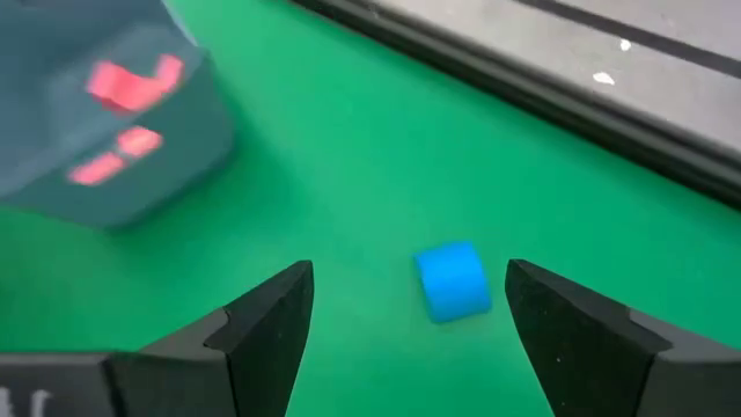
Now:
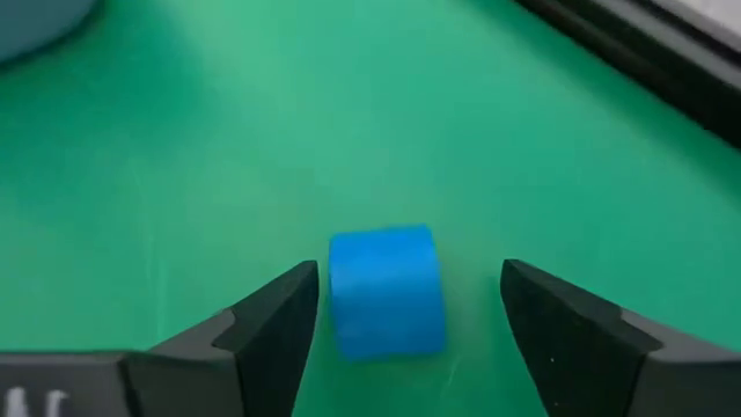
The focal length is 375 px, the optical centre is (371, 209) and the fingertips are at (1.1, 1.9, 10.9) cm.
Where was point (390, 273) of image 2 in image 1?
[453, 271]
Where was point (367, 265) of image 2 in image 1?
[440, 268]
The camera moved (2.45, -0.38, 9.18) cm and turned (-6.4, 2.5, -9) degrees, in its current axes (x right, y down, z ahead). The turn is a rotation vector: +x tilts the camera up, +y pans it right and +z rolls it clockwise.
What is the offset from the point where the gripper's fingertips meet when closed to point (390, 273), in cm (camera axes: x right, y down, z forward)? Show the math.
In image 1: (453, 271)
Lens distortion: small
Without the rotation = (453, 271) rotated by (6.4, -2.5, 9) degrees = (428, 239)
Parallax in x = 428 − 390 = 38 px
Pixels from centre = 428 − 371 = 57 px
Depth = (focal length × move right − pixels from centre × move ahead) ÷ parallax = (375 × 2.45 − 57 × 9.18) ÷ 38 = (918.75 − 523.26) ÷ 38 = 395.49 ÷ 38 = 10.4 cm
Right of the camera = (x − centre x) × depth ÷ focal length = (390 − 371) × 10.4 ÷ 375 = 0.5 cm
Down from the camera = (y − centre y) × depth ÷ focal length = (273 − 209) × 10.4 ÷ 375 = 1.8 cm
From the fingertips = (right, down, depth) − fingertips = (0.5, 1.8, 10.4) − (1.1, 1.9, 10.9) = (-0.6, -0.1, -0.5) cm
Is that point where the fingertips would close? yes
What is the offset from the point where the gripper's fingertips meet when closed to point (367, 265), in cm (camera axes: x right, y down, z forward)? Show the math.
In image 1: (440, 268)
Lens distortion: small
Without the rotation = (440, 268) rotated by (6.4, -2.5, 9) degrees = (416, 234)
Parallax in x = 416 − 367 = 49 px
Pixels from centre = 416 − 371 = 45 px
Depth = (focal length × move right − pixels from centre × move ahead) ÷ parallax = (375 × 2.45 − 45 × 9.18) ÷ 49 = (918.75 − 413.1) ÷ 49 = 505.65 ÷ 49 = 10.3 cm
Right of the camera = (x − centre x) × depth ÷ focal length = (367 − 371) × 10.3 ÷ 375 = -0.1 cm
Down from the camera = (y − centre y) × depth ÷ focal length = (265 − 209) × 10.3 ÷ 375 = 1.5 cm
From the fingertips = (right, down, depth) − fingertips = (-0.1, 1.5, 10.3) − (1.1, 1.9, 10.9) = (-1.2, -0.4, -0.6) cm
Is that point where the fingertips would close? yes
